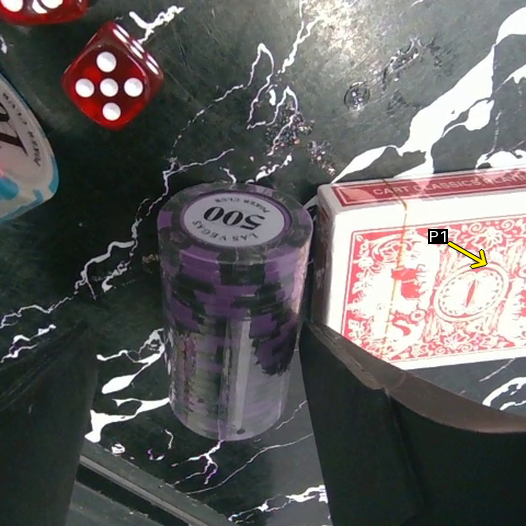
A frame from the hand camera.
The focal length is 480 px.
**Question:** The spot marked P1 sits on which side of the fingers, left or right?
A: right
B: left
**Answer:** A

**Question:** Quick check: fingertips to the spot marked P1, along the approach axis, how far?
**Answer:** 8mm

